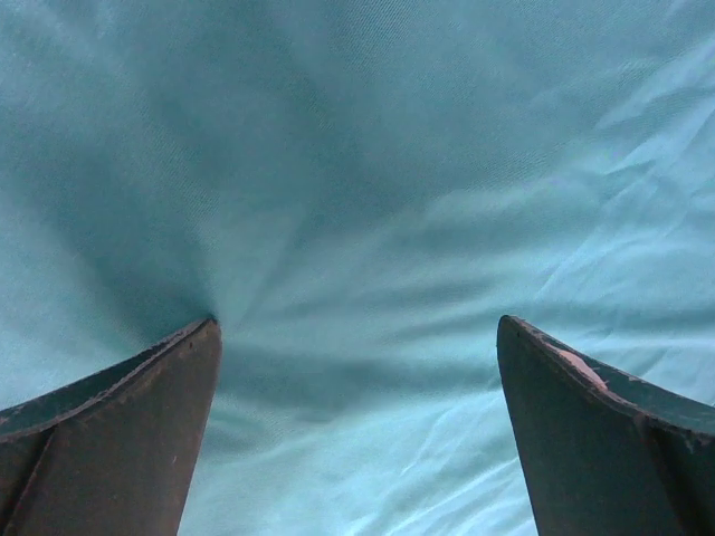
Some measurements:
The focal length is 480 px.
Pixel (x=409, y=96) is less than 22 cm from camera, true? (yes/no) yes
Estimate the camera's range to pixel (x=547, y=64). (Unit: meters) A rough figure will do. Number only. 0.15
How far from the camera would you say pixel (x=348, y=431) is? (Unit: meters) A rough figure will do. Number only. 0.20
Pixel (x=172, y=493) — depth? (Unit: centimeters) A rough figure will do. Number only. 11
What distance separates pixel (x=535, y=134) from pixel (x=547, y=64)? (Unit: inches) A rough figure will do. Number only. 1
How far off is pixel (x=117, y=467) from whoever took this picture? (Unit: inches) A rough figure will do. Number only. 3
